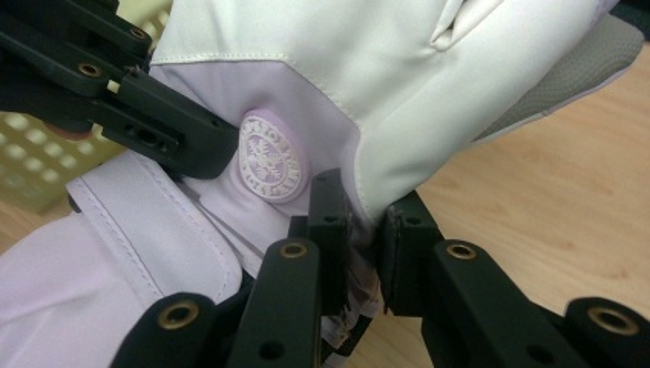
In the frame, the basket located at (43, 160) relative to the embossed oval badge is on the left.
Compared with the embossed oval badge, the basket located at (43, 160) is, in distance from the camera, farther.
